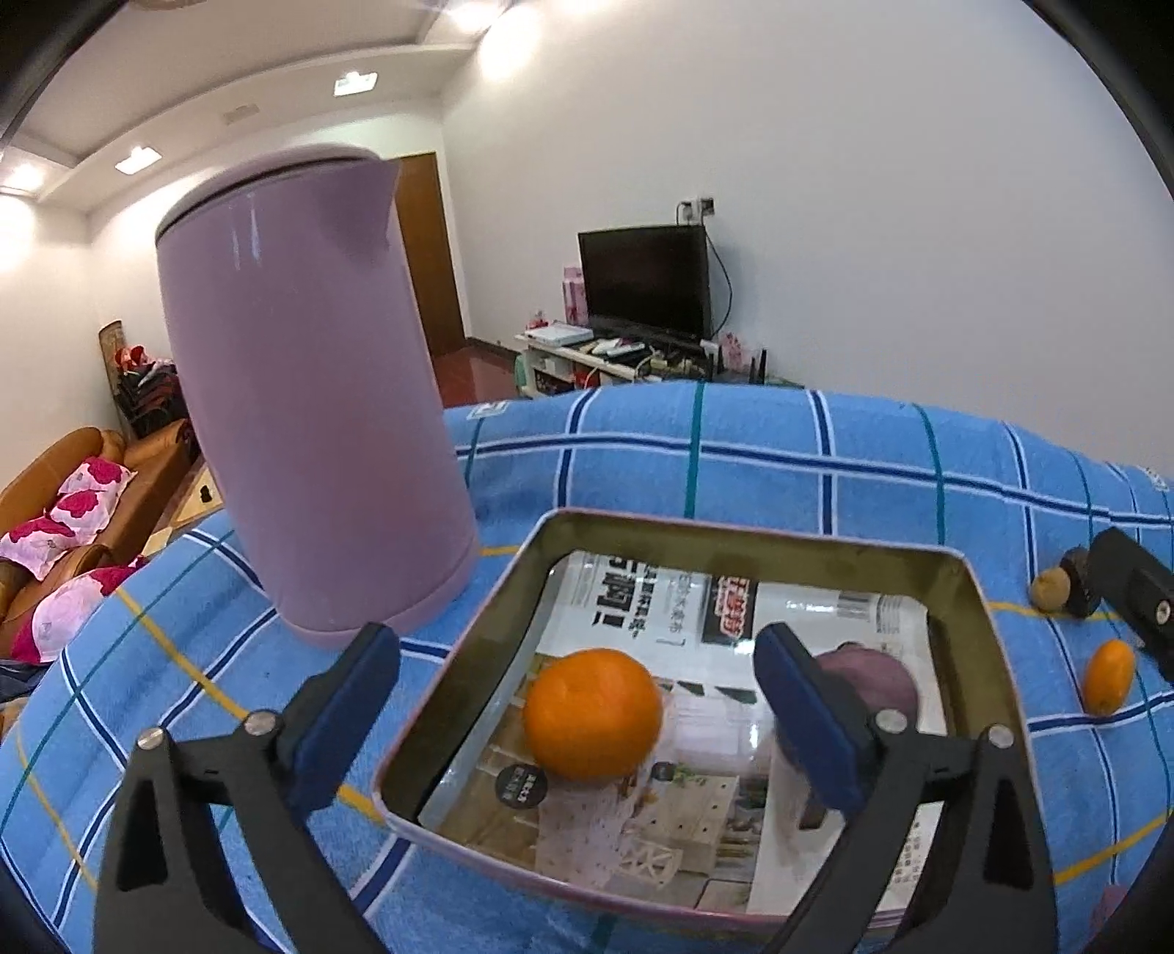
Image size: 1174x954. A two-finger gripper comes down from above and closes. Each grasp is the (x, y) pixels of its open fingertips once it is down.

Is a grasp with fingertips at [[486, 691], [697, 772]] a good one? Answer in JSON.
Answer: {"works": false, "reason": "blocked"}

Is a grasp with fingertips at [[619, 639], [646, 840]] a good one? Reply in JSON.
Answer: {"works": true}

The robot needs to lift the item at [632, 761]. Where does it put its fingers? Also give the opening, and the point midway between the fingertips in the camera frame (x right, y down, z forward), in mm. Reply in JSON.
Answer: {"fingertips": [[511, 749], [671, 700]], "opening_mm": 62, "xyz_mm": [7, 82, 149]}

